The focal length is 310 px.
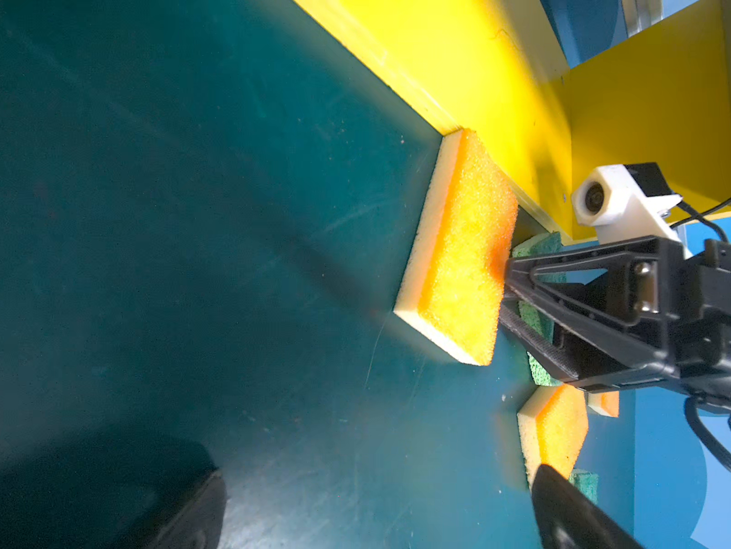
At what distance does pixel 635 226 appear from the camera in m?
0.191

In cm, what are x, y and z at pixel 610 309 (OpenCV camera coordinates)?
(12.7, 1.8, 15.3)

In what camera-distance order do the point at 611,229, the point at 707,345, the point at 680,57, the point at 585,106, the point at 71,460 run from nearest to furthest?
1. the point at 71,460
2. the point at 707,345
3. the point at 611,229
4. the point at 680,57
5. the point at 585,106

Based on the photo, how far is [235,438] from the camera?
0.099 metres

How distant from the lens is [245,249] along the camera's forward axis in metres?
0.110

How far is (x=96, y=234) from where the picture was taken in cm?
8.5

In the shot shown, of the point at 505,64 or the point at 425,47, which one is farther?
the point at 505,64

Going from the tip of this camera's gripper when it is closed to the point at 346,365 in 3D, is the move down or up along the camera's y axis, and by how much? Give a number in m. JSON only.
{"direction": "up", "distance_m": 0.022}

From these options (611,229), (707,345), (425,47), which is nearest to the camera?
(707,345)

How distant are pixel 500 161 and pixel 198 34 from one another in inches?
7.68

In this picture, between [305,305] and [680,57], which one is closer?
[305,305]

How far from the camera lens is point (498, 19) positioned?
0.808ft

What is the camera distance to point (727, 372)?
122mm

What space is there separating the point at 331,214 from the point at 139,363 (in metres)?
0.083

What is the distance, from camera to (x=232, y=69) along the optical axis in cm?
11.6

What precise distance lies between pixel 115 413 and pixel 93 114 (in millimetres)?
74

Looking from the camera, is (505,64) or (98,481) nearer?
(98,481)

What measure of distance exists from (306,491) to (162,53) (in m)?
0.145

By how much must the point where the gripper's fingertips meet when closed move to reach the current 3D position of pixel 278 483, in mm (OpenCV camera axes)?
(-34, 11, 18)

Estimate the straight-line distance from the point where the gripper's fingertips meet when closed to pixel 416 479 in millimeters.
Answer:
77

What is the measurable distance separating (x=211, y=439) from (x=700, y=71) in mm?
457

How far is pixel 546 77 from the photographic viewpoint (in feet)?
1.022

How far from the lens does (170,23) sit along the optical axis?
104 millimetres

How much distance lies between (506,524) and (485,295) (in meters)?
0.168

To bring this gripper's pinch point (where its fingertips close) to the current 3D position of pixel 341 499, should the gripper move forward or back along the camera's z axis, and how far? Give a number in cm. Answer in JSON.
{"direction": "forward", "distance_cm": 3.3}

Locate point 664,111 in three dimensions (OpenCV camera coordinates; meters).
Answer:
(0.287, -0.144, 0.299)

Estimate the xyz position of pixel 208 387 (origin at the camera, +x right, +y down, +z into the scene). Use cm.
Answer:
(-5.0, 3.4, 9.6)
